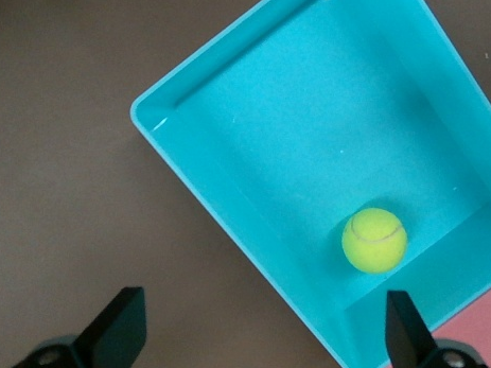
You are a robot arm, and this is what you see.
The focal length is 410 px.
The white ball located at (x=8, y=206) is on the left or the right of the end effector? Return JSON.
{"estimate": null}

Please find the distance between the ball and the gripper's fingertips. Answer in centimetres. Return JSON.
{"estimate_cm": 25.7}

